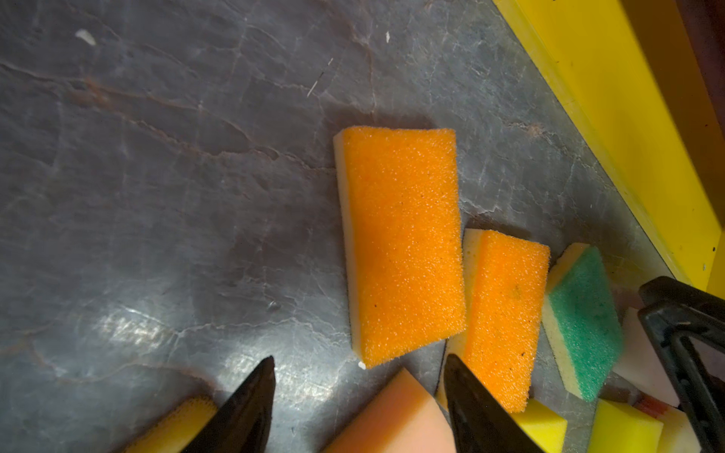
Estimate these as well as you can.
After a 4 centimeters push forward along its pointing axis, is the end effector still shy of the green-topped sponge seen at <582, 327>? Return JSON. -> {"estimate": true}
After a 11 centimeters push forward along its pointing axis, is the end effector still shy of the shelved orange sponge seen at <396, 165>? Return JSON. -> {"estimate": false}
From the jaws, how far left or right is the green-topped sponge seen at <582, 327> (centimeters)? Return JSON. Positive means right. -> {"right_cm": 19.5}
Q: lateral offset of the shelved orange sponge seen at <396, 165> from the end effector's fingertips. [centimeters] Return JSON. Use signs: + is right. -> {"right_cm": 2.1}
